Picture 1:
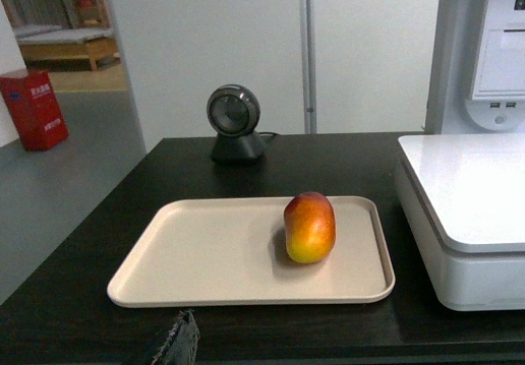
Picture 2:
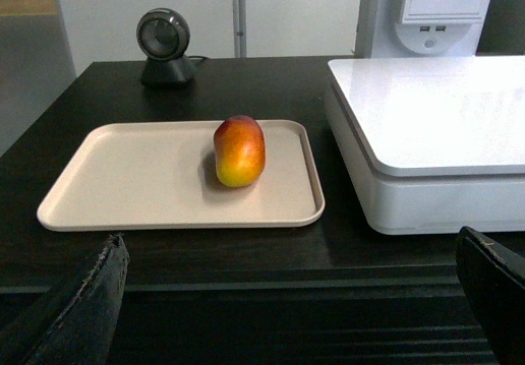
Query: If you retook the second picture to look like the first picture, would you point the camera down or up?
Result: Up.
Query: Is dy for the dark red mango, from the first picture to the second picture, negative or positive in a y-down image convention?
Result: Negative.
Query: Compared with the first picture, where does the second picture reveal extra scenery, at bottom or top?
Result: Bottom.
